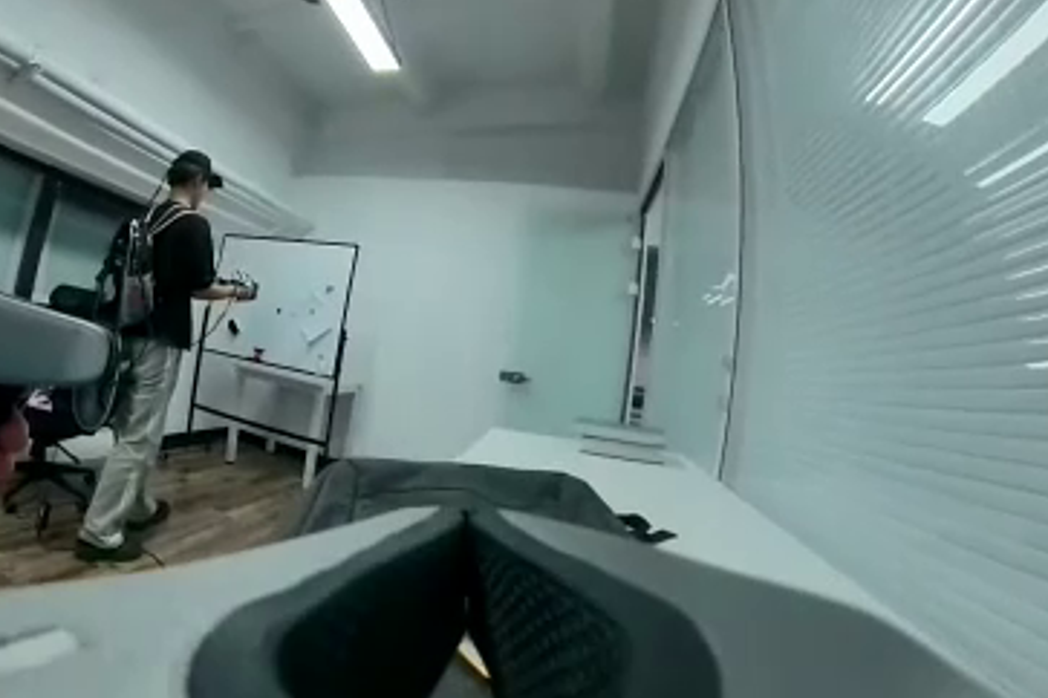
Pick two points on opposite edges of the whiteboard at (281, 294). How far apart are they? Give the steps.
Real size ≈ 88.2 cm
Endpoints: (269, 361), (291, 239)
Apparent size = sqrt((291 - 269)^2 + (361 - 239)^2) = 124 px
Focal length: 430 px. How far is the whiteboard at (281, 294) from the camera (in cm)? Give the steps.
Distance = focal length * real size / apparent size = 430 * 88.2 / 124 = 305.9 cm
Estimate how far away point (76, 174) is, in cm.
212.9
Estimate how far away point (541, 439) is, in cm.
127.1
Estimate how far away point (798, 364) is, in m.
0.689
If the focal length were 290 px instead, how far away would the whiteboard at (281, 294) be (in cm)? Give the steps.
Distance = focal length * real size / apparent size = 290 * 88.2 / 124 = 206.3 cm
